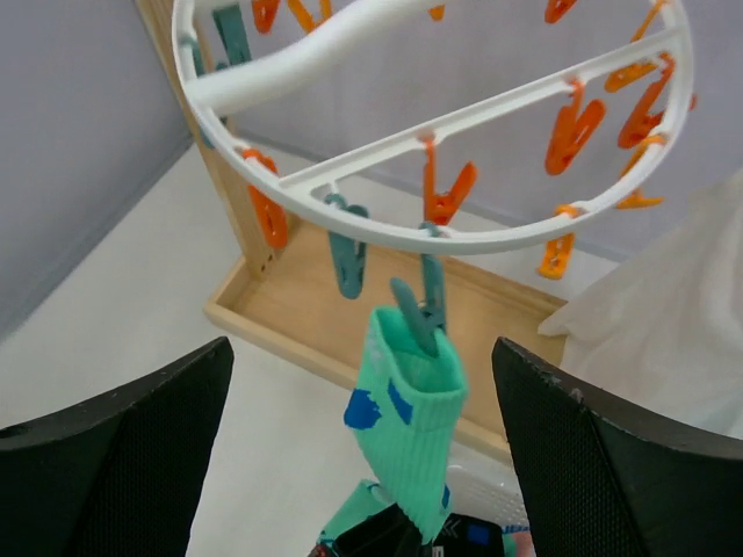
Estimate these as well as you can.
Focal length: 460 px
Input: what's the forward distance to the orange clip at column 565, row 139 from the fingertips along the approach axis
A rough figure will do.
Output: 186 millimeters
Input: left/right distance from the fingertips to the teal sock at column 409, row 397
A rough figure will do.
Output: 23 millimeters to the right
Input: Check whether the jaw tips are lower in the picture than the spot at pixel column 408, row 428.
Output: no
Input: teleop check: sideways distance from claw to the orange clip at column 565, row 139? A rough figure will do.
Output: 134 millimeters to the right
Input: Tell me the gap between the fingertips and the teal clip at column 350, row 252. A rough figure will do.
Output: 120 millimeters
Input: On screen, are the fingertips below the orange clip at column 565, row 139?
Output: yes
